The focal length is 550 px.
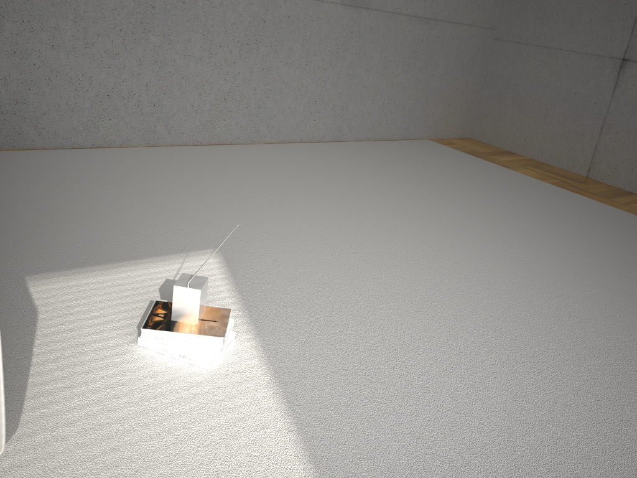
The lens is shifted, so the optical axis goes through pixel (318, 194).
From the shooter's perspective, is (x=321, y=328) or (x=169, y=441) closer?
(x=169, y=441)

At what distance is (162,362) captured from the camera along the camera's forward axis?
1746mm

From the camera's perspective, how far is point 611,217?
13.2 ft

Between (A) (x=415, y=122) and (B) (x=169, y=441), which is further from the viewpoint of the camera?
(A) (x=415, y=122)

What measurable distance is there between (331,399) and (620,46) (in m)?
4.53

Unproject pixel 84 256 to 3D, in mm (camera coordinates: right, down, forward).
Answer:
(-989, 261, 2322)

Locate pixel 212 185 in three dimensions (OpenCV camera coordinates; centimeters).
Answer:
(-66, -6, 341)

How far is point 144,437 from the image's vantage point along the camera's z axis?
1.45 metres

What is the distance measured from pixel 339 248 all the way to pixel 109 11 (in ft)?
7.25

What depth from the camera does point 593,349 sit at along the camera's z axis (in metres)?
2.20

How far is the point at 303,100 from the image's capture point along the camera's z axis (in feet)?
15.4

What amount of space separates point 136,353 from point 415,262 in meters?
1.47

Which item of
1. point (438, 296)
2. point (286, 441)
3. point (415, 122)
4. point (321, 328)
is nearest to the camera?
point (286, 441)

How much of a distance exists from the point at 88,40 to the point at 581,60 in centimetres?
425

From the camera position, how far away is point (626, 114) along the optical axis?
485 centimetres

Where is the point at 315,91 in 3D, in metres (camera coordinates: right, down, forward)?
(-0.03, -0.89, 4.74)

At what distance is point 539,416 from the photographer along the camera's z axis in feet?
5.78

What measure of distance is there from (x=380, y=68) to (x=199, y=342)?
3.83 metres

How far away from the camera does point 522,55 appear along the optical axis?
5.61 m

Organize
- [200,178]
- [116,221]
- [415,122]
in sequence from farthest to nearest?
[415,122]
[200,178]
[116,221]

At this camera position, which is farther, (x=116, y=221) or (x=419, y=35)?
(x=419, y=35)

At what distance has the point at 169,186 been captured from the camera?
3.29 metres

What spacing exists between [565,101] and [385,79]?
1.76 meters
